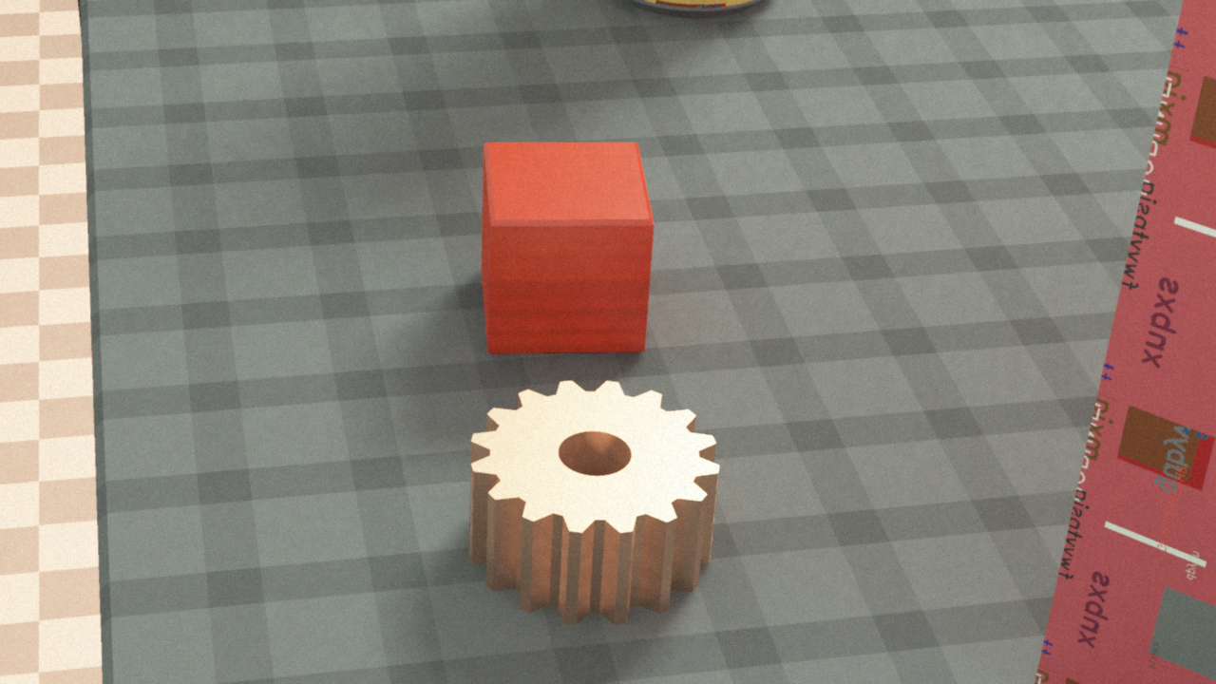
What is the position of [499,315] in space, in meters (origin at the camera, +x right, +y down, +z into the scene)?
(-0.022, -0.005, 0.455)

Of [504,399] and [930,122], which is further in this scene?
[930,122]

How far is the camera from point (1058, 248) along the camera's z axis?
50.7 cm

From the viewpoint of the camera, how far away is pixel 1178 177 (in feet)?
1.059

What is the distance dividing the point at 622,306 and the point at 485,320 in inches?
1.20

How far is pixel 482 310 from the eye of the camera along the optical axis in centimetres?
47.4

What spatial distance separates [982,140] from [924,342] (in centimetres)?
9.2

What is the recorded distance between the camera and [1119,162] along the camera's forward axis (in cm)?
54.0

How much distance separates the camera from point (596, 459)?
410mm

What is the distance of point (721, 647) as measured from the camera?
0.392m

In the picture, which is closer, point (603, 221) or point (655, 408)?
point (655, 408)

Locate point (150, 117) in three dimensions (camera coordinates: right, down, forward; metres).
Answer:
(-0.110, -0.054, 0.535)

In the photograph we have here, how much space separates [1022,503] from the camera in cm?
42.9

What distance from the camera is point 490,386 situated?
45.2 centimetres

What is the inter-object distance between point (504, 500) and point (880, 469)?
85 millimetres

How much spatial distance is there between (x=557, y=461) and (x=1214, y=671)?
0.118 meters

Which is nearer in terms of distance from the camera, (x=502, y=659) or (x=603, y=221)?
(x=502, y=659)

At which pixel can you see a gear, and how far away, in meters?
[592, 502], 0.389 meters
